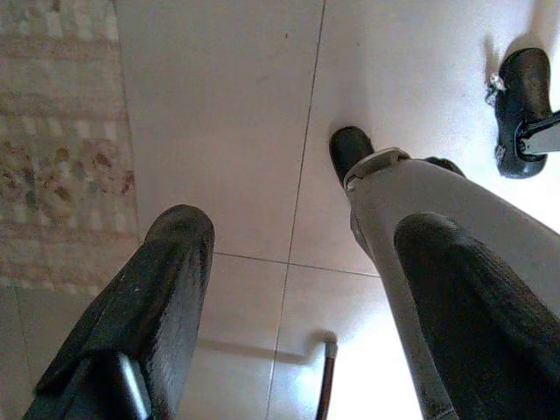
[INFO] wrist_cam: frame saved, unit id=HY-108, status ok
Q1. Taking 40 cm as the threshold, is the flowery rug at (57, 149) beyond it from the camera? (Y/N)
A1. Y

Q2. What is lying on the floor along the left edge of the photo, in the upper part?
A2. A patterned rug with flowers and stripes is lying on the floor there.

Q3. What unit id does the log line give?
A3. The log line gives the unit id as HY-108.

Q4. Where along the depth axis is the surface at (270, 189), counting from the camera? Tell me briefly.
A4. Roughly 61.8 cm.

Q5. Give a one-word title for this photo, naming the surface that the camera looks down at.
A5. Floor

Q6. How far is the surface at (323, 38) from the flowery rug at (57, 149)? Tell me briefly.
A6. Estimated: 50.3 cm.

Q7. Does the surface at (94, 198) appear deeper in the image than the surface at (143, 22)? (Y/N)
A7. Y

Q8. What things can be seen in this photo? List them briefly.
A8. Black gripper fingers, patterned rug, pale floor tiles, grey leg-like bar with black ends, thin dark stick

